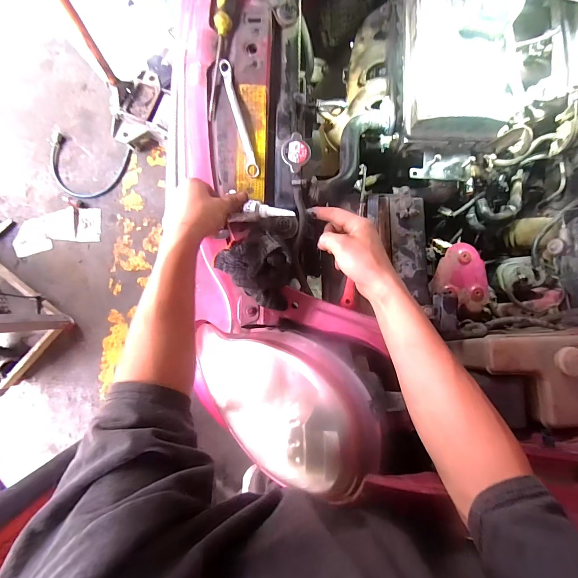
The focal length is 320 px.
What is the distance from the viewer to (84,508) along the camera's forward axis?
247 mm

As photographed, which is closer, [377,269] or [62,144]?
[377,269]

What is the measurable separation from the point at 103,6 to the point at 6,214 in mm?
946

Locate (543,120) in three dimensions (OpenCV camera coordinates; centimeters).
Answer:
(48.3, -31.9, 58.5)

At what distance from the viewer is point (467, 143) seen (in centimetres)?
57.4

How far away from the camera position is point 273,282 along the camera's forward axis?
0.467m

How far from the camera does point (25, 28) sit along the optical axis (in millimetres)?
1553

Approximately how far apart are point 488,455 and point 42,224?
5.220 ft

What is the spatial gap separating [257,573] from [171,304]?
250 mm

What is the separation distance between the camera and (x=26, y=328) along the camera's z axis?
1.058 m

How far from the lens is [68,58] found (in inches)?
51.60

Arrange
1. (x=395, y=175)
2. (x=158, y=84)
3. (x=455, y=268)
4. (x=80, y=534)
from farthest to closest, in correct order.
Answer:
(x=158, y=84) → (x=395, y=175) → (x=455, y=268) → (x=80, y=534)

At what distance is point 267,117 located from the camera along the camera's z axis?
20.17 inches

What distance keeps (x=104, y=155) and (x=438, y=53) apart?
1295 millimetres

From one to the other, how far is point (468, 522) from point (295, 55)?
665 mm

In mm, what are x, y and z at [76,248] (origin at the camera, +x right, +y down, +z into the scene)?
(-834, -160, 1322)

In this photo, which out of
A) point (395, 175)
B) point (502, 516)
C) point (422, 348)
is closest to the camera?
point (502, 516)

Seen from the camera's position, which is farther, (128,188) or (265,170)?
(128,188)

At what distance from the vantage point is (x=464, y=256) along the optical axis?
61.9 centimetres

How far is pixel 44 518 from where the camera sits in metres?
0.254

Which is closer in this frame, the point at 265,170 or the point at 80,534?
the point at 80,534

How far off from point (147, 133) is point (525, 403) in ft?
4.752

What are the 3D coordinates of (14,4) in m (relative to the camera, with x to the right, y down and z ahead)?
(-1.238, -1.293, 1.511)
